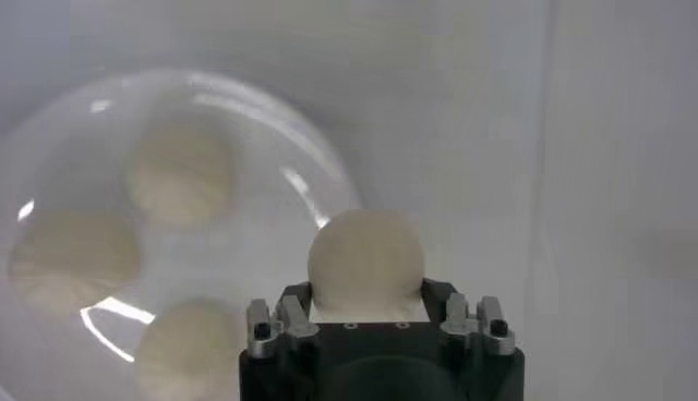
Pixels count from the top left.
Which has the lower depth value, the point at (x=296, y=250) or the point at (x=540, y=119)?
point at (x=296, y=250)
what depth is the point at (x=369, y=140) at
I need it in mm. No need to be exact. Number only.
332
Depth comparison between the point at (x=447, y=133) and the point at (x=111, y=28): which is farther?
point at (x=447, y=133)
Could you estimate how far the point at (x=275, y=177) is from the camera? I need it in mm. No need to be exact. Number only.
308
